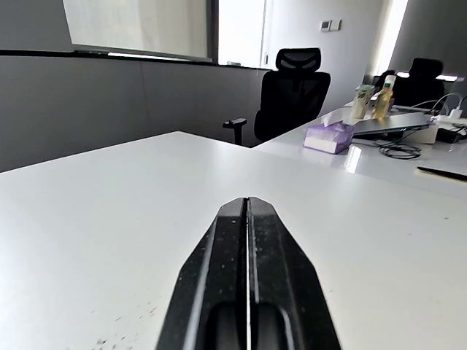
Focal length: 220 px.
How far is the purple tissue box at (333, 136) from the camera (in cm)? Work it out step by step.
Real size ≈ 12.4 cm
Edges: (307, 130), (350, 141)
Size in pixels = √((350 − 307)² + (141 − 130)²) = 44 px
Distance = focal length × real size ÷ size in pixels = 220 × 12.4 ÷ 44 = 62.0 cm
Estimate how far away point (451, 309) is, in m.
0.20
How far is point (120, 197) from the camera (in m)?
0.35
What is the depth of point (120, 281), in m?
0.21
